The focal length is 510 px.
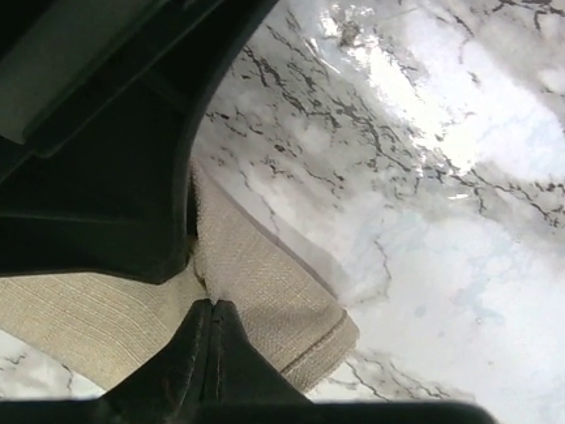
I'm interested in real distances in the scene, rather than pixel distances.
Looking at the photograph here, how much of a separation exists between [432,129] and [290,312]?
71 mm

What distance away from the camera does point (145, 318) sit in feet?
0.519

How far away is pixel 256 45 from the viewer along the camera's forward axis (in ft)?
0.492

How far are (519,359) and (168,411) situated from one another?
16.9cm

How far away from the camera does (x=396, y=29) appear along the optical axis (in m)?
0.151

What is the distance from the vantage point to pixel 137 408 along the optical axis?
73 mm

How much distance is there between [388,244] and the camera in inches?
6.99

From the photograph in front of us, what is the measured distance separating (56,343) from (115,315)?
0.024m

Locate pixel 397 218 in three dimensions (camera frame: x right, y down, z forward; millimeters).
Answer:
(38, 2, 174)

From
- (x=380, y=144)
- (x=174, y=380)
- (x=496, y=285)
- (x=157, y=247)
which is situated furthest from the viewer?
(x=496, y=285)

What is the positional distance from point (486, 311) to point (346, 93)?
96 mm

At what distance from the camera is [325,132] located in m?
0.161

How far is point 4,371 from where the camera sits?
18.9 cm

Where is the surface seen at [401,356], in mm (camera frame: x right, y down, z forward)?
(45, 55, 196)

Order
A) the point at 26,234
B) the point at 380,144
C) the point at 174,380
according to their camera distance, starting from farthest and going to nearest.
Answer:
the point at 380,144
the point at 26,234
the point at 174,380

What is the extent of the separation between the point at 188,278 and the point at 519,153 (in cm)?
11.1

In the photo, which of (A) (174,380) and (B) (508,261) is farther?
(B) (508,261)

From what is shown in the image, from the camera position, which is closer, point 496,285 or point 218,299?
point 218,299

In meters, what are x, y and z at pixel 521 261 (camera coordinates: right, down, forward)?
(0.082, 0.017, 0.183)

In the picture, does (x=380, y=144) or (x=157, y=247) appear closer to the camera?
(x=157, y=247)

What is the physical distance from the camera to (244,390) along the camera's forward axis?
0.269 feet

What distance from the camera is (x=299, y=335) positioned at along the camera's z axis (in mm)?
156

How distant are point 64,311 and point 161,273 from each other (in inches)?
1.39
